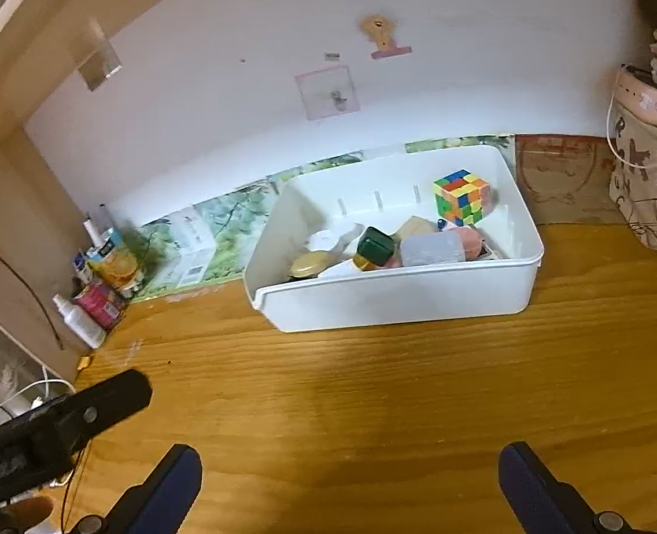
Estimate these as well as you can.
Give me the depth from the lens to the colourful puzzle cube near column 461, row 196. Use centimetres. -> approximately 42.2 cm
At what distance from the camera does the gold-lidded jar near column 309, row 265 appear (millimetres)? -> approximately 442 mm
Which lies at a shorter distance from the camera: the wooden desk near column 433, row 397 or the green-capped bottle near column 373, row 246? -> the wooden desk
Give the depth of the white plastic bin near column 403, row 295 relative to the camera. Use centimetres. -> approximately 33.7 cm
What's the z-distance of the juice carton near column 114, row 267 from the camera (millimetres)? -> approximately 591 mm
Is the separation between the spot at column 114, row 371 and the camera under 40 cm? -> no
